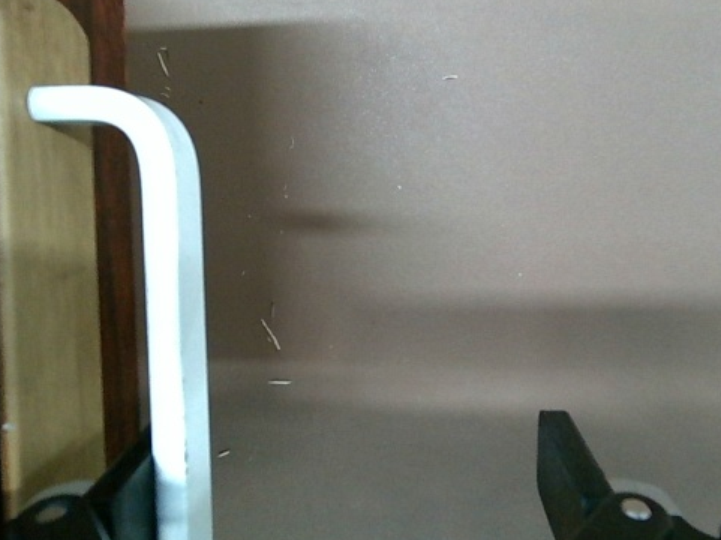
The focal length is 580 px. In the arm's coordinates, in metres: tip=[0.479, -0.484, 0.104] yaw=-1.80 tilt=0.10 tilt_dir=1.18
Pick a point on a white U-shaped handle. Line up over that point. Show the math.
White U-shaped handle: pixel (162, 141)
Spot straight below the gripper: (407, 318)
Error right in the picture ≈ -0.034 m
Error up in the picture ≈ 0.079 m
Picture right, in the arm's axes = (cos(yaw), sin(yaw)) = (cos(-1.80), sin(-1.80)) = (-0.227, -0.974)
Picture up, in the arm's axes = (-sin(yaw), cos(yaw)) = (0.974, -0.227)
Move = error right * picture right + error up * picture up = -0.034 * (-0.227, -0.974) + 0.079 * (0.974, -0.227) = (0.085, 0.015) m
Target = tip + move = (0.479, -0.484) + (0.085, 0.015) = (0.564, -0.469) m
Distance to move = sqrt(0.085^2 + 0.015^2) = 0.086 m
Lined up to begin with (within 0.02 m)? 0.086 >= 0.02, so no
